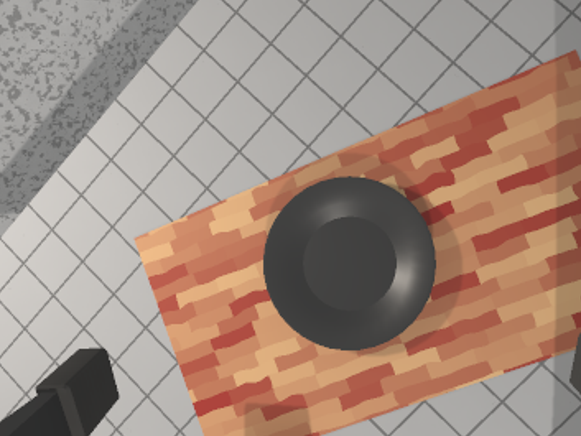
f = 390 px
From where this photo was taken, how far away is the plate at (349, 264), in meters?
0.381
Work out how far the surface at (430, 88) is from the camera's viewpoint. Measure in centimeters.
38.6
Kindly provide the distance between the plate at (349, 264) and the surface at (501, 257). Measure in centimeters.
14.5
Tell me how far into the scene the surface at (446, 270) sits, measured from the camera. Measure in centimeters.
35.8
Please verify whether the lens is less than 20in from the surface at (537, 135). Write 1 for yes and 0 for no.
1
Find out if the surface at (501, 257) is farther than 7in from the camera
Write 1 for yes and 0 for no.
1
